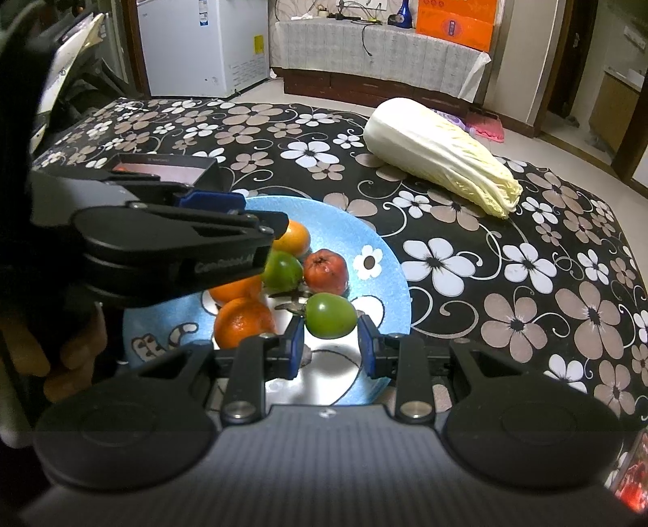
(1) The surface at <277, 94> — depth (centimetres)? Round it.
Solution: The depth is 180 cm.
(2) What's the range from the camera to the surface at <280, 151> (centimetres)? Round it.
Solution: The camera is 39 cm from the surface at <280, 151>.
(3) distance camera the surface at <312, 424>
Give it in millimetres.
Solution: About 52 mm from the camera.
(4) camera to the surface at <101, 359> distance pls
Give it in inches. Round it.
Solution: Approximately 7 in.
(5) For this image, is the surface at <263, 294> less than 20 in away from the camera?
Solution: Yes.
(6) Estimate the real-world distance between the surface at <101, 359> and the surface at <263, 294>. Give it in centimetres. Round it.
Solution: It comes to 15 cm.
